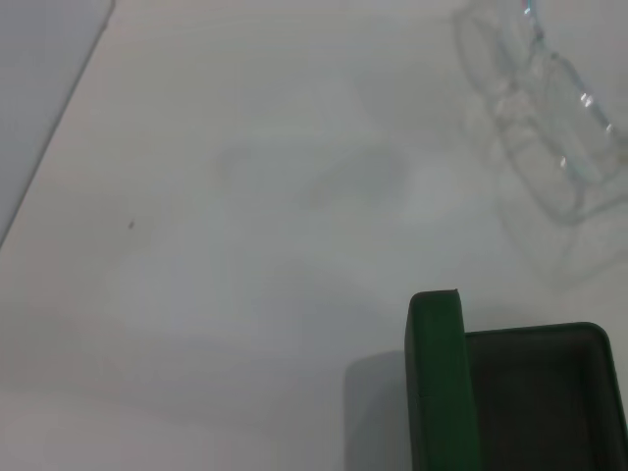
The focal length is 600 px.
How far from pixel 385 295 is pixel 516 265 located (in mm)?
63

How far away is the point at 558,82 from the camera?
31.8 centimetres

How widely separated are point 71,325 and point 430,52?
24.2 centimetres

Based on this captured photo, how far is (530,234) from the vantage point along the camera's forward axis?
287mm

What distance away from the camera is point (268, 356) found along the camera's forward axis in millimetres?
282

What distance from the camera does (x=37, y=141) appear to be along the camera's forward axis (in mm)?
339

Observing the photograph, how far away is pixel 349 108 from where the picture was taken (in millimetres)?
333

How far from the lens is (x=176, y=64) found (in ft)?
1.20

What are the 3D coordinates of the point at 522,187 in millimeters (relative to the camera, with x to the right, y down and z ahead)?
(106, -25, 297)

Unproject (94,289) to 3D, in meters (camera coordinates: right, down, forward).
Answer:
(-0.109, 0.027, 0.309)

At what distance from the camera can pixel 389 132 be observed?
322mm

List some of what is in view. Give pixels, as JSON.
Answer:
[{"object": "case", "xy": [437, 383]}]

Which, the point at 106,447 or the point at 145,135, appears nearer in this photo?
the point at 106,447

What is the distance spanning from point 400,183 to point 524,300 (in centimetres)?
8.3

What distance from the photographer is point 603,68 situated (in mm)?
318

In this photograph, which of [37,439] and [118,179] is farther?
[118,179]

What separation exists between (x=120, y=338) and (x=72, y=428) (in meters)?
0.05
